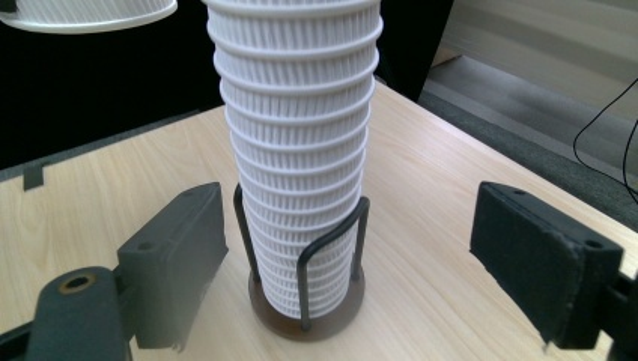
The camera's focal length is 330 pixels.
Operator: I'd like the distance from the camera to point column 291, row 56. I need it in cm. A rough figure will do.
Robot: 12 cm
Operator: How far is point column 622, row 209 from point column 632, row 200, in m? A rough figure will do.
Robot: 0.08 m
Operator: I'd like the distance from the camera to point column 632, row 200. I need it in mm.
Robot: 1230 mm
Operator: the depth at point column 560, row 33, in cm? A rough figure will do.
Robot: 125 cm
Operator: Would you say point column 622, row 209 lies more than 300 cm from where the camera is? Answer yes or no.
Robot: no
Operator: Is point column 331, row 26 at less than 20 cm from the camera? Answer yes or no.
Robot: yes
